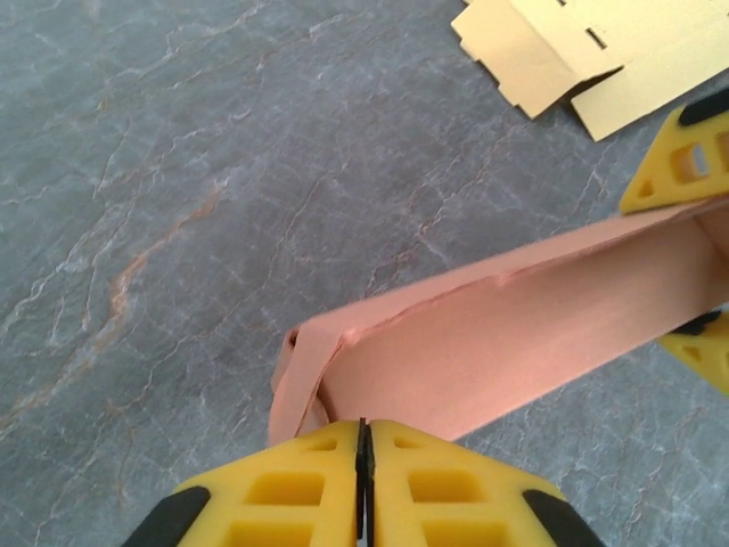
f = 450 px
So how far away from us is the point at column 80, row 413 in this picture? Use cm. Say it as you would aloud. Nineteen centimetres
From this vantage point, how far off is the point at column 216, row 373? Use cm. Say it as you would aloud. Twenty centimetres
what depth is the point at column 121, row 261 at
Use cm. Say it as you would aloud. Twenty-two centimetres
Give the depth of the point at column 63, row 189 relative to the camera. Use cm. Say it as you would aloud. Twenty-three centimetres
